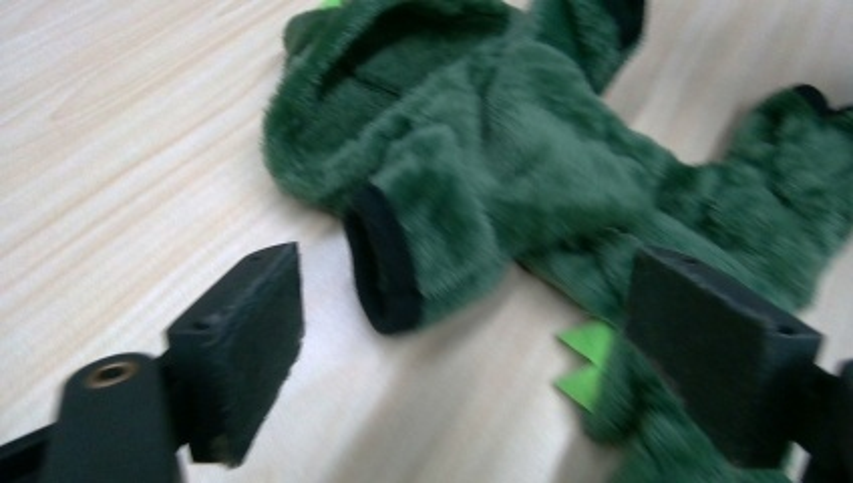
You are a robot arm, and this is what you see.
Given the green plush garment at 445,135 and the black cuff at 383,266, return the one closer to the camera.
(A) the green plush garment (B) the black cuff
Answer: (B)
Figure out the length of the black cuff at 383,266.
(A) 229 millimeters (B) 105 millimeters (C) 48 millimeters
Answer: (C)
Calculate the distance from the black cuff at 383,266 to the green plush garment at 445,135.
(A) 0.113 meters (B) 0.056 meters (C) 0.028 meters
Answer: (B)
